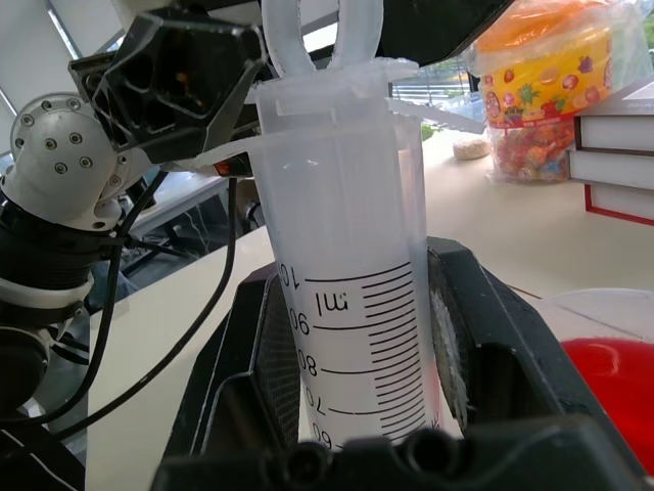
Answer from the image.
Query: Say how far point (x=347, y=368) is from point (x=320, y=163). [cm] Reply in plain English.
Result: It's about 4.1 centimeters.
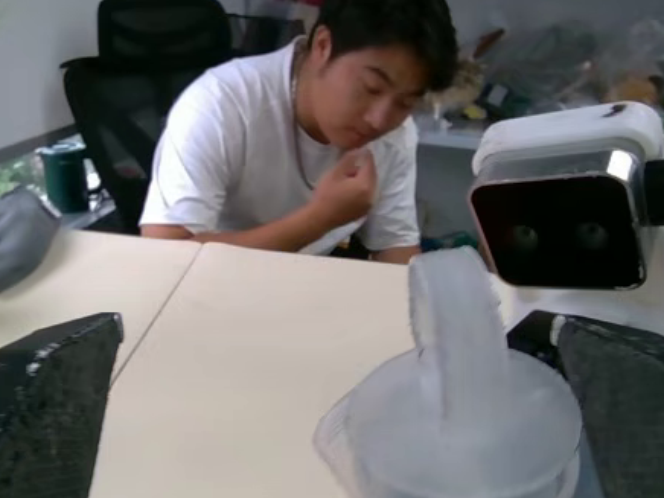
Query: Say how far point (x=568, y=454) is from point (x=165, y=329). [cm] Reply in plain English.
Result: It's about 45.5 centimeters.
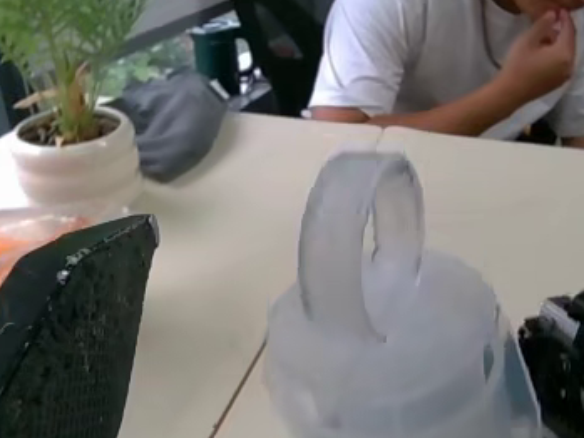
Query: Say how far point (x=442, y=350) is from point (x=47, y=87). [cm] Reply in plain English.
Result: It's about 43.6 centimeters.
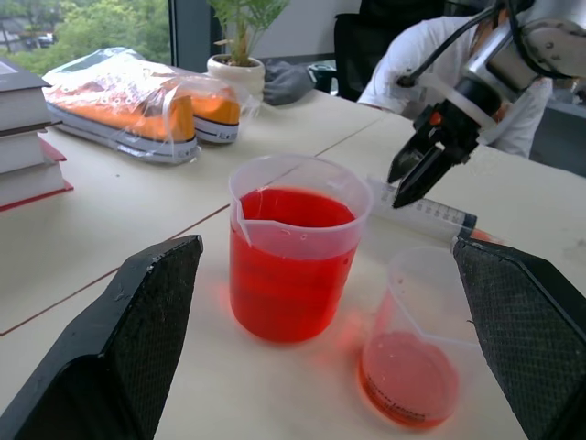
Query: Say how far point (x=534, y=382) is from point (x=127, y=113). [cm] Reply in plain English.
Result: It's about 44.9 centimeters.
